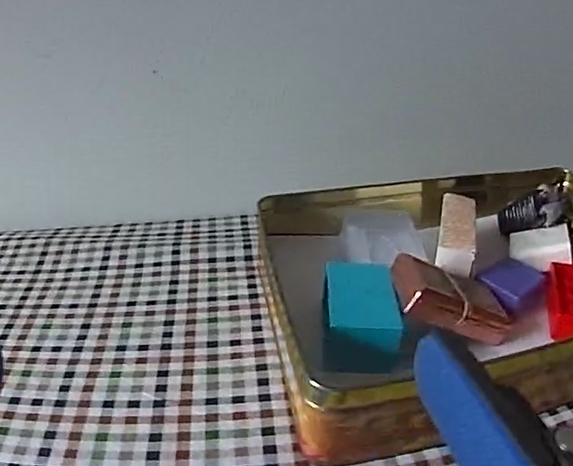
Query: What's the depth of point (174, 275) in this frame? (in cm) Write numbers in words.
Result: thirty-six centimetres
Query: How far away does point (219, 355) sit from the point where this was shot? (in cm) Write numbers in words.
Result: twenty-nine centimetres
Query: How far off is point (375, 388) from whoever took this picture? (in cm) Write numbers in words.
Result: twenty centimetres
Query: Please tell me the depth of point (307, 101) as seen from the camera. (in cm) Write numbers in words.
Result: forty-two centimetres
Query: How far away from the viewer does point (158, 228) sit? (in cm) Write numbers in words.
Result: forty-three centimetres
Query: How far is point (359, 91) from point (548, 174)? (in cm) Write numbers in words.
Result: twenty centimetres
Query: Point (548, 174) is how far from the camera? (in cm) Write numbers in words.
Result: forty-three centimetres
